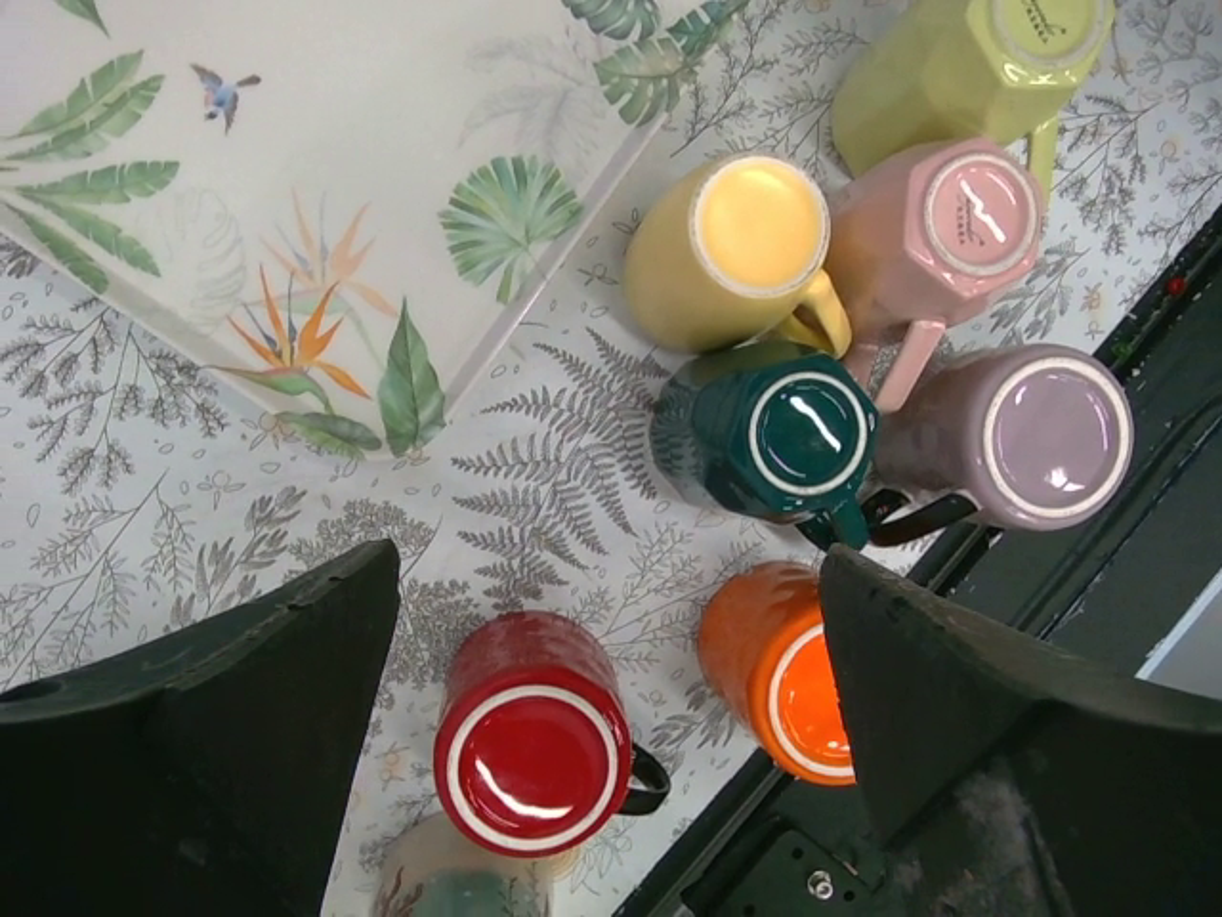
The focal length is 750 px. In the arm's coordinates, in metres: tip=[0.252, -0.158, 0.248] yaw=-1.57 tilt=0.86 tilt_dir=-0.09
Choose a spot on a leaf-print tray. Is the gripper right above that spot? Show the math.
Leaf-print tray: pixel (329, 195)
Spot straight below the gripper: (554, 499)
Gap right in the image ≈ -0.112 m
Gap up in the image ≈ 0.145 m
Image right, in the arm's axes = (cos(yaw), sin(yaw)) = (cos(-1.57), sin(-1.57)) = (0.001, -1.000)
Image up, in the arm's axes = (-sin(yaw), cos(yaw)) = (1.000, 0.001)
Move = gap right · image right + gap up · image up = -0.112 · (0.001, -1.000) + 0.145 · (1.000, 0.001) = (0.145, 0.112) m
Goal = tip + move = (0.252, -0.158) + (0.145, 0.112) = (0.397, -0.046) m
Length of the move = √(0.145² + 0.112²) = 0.183 m
Lined up (within 0.02 m)? 0.183 ≥ 0.02, so no
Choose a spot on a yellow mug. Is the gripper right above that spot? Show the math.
Yellow mug: pixel (728, 253)
Spot straight below the gripper: (554, 499)
Gap right in the image ≈ 0.060 m
Gap up in the image ≈ 0.100 m
Image right, in the arm's axes = (cos(yaw), sin(yaw)) = (cos(-1.57), sin(-1.57)) = (0.001, -1.000)
Image up, in the arm's axes = (-sin(yaw), cos(yaw)) = (1.000, 0.001)
Move = gap right · image right + gap up · image up = 0.060 · (0.001, -1.000) + 0.100 · (1.000, 0.001) = (0.100, -0.060) m
Goal = tip + move = (0.252, -0.158) + (0.100, -0.060) = (0.352, -0.218) m
Length of the move = √(0.100² + (-0.060)²) = 0.117 m
Lined up (within 0.02 m)? 0.117 ≥ 0.02, so no
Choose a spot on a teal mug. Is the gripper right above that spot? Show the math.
Teal mug: pixel (760, 430)
Spot straight below the gripper: (554, 499)
Gap right in the image ≈ 0.071 m
Gap up in the image ≈ 0.032 m
Image right, in the arm's axes = (cos(yaw), sin(yaw)) = (cos(-1.57), sin(-1.57)) = (0.001, -1.000)
Image up, in the arm's axes = (-sin(yaw), cos(yaw)) = (1.000, 0.001)
Move = gap right · image right + gap up · image up = 0.071 · (0.001, -1.000) + 0.032 · (1.000, 0.001) = (0.032, -0.071) m
Goal = tip + move = (0.252, -0.158) + (0.032, -0.071) = (0.284, -0.229) m
Length of the move = √(0.032² + (-0.071)²) = 0.078 m
Lined up (within 0.02 m)? 0.078 ≥ 0.02, so no
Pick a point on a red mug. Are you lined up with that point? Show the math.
Red mug: pixel (537, 759)
Spot straight below the gripper: (554, 499)
Gap right in the image ≈ -0.009 m
Gap up in the image ≈ -0.102 m
Image right, in the arm's axes = (cos(yaw), sin(yaw)) = (cos(-1.57), sin(-1.57)) = (0.001, -1.000)
Image up, in the arm's axes = (-sin(yaw), cos(yaw)) = (1.000, 0.001)
Move = gap right · image right + gap up · image up = -0.009 · (0.001, -1.000) + (-0.102) · (1.000, 0.001) = (-0.102, 0.009) m
Goal = tip + move = (0.252, -0.158) + (-0.102, 0.009) = (0.150, -0.149) m
Length of the move = √((-0.102)² + 0.009²) = 0.102 m
Lined up (within 0.02 m)? 0.102 ≥ 0.02, so no
